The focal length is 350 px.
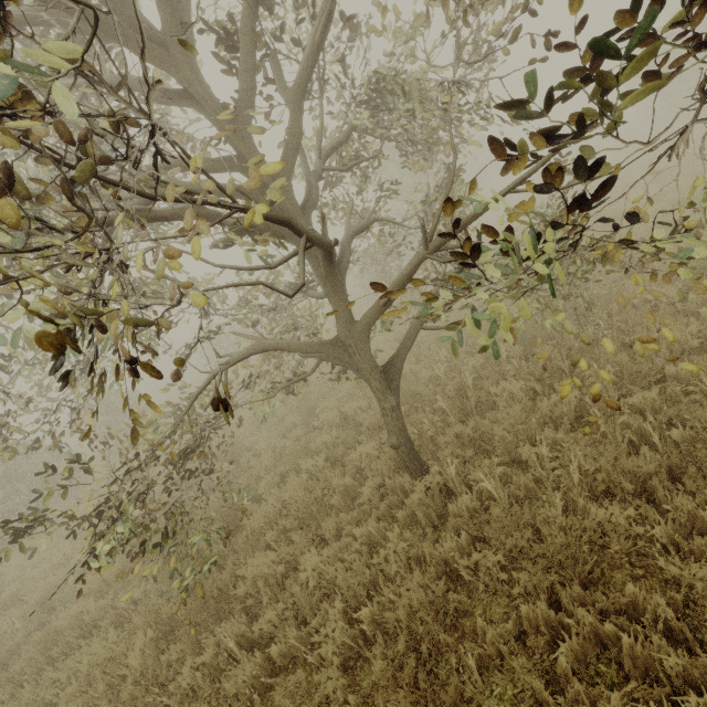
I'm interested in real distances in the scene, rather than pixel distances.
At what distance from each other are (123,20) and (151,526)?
4951mm

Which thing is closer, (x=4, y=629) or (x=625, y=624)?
(x=625, y=624)

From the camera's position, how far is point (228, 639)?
3.92 m

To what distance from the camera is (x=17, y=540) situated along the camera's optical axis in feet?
12.6

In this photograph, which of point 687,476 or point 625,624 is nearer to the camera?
point 625,624

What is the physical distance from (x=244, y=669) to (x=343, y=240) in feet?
16.4

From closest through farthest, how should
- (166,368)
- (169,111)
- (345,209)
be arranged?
(169,111) < (345,209) < (166,368)

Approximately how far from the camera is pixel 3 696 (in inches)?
205

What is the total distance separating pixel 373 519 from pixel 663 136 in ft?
72.5

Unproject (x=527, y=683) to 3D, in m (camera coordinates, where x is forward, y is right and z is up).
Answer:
(2.63, 1.29, -2.45)

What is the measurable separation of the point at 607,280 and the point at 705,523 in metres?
5.73

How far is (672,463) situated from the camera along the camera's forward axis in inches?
137

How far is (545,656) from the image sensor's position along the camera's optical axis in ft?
8.71

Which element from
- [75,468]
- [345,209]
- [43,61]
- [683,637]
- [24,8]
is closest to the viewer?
[43,61]

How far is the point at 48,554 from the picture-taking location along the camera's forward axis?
906 cm

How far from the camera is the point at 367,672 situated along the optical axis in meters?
3.03

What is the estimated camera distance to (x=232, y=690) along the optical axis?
334cm

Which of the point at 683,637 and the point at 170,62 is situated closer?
the point at 683,637

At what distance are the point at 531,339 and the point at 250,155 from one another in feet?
17.7

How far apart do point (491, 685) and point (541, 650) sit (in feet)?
1.66

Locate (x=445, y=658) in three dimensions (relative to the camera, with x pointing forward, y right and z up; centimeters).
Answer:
(317, 83, -274)

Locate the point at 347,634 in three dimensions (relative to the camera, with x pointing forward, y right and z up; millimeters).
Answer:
(3541, -61, -2816)

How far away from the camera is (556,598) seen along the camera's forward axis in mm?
3062
